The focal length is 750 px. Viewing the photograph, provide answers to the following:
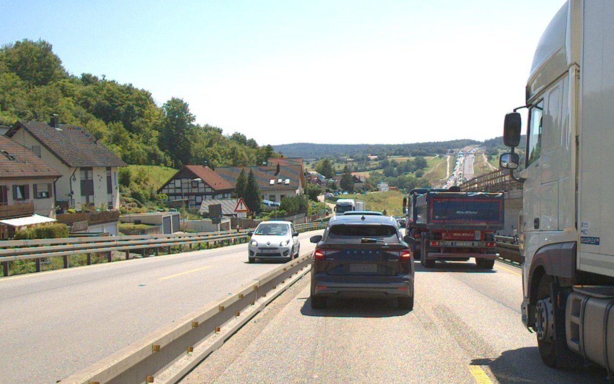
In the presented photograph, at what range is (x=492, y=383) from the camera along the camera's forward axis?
707 cm

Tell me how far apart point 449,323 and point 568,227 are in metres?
4.35

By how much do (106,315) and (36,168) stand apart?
6164 centimetres

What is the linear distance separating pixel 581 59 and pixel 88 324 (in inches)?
307

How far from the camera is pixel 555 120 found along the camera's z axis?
7903 millimetres

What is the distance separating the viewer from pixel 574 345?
708 centimetres

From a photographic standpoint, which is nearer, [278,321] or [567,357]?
[567,357]

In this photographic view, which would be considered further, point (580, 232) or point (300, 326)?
point (300, 326)

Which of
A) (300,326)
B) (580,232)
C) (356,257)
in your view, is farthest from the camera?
(356,257)

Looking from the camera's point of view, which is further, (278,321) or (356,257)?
(356,257)

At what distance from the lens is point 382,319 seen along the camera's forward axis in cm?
1168

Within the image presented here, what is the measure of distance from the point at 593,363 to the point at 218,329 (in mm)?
4420

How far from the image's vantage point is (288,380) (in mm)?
7221

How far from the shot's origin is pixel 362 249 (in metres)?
12.1

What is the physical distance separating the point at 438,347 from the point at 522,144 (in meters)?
2.58

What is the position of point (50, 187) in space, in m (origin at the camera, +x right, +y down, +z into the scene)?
(-23.42, -0.32, 71.26)

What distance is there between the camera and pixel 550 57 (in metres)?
7.87

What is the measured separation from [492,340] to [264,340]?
297cm

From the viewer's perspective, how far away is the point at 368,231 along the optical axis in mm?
12415

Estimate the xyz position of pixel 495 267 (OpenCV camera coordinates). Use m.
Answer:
(6.44, 2.46, 25.35)

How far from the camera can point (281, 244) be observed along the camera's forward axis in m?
28.4

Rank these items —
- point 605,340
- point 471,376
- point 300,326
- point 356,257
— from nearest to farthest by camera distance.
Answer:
point 605,340
point 471,376
point 300,326
point 356,257

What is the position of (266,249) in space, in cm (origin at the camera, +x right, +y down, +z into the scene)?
(-151, 206, 2844)
